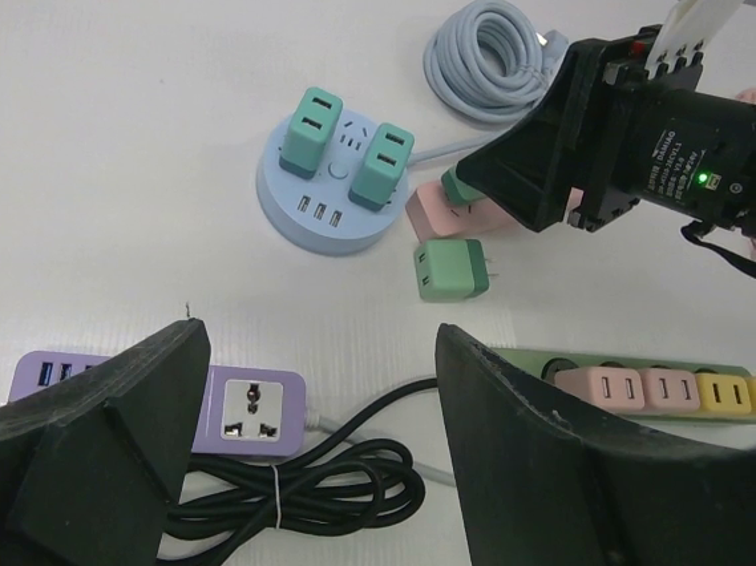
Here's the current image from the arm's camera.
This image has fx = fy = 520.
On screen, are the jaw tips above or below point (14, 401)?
Above.
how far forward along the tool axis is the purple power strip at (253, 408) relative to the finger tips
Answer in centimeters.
4.6 cm.
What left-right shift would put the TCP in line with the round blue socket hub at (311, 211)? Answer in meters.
0.015 m left.
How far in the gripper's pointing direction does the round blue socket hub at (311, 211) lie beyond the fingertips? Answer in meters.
0.173 m.
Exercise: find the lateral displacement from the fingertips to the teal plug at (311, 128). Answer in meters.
0.013 m left.
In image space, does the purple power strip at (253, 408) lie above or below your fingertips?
Below.
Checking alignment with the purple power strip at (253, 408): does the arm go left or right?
Left.
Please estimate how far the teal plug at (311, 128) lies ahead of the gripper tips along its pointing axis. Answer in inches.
7.4 in.
